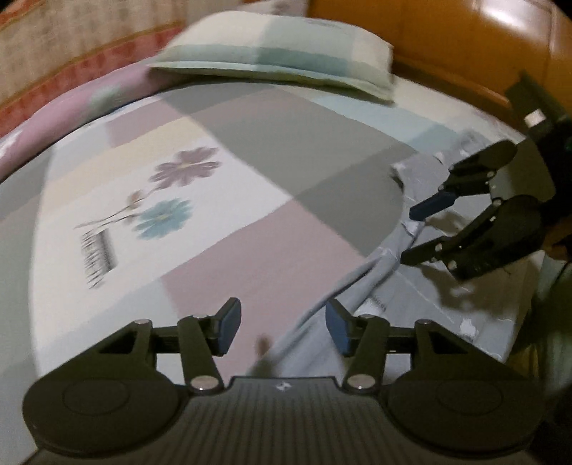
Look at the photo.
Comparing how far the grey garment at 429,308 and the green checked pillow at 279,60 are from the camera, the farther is the green checked pillow.
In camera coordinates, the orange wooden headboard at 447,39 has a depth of 0.54 m.
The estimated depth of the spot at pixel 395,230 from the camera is 0.26 m.
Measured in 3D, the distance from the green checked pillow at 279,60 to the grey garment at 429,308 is 0.64 m.
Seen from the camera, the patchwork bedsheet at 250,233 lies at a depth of 0.27 m.
